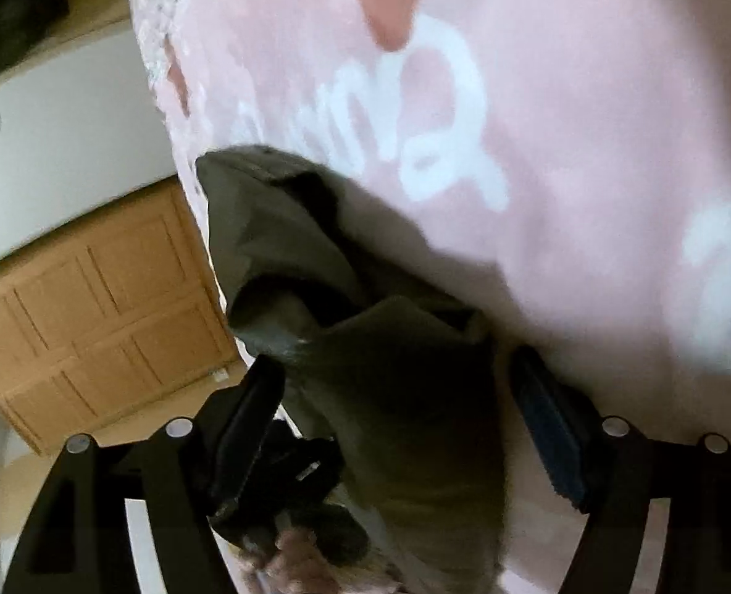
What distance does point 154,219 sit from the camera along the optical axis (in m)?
1.621

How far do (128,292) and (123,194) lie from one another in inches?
19.61

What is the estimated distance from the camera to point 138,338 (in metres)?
1.797

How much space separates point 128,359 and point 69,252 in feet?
2.204

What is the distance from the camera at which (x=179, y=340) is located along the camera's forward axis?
1.951 metres

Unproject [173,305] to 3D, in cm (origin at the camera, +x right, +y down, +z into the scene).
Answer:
(-102.3, 7.1, 185.4)

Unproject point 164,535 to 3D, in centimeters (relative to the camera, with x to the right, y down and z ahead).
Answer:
(-3.7, 4.4, 5.2)

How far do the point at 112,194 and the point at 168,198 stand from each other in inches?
13.63

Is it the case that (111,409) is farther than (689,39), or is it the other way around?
(111,409)

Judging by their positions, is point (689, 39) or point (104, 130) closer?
point (689, 39)

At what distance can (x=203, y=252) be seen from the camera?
1.832m

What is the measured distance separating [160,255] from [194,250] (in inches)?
7.23

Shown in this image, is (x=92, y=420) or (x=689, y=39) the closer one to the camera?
(x=689, y=39)

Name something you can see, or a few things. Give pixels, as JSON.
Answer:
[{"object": "blanket", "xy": [611, 87]}]

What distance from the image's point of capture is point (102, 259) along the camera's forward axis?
5.029 feet

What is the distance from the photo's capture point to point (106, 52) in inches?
48.51

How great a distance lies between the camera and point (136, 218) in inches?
61.69

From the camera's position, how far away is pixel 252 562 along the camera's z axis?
1.012 feet
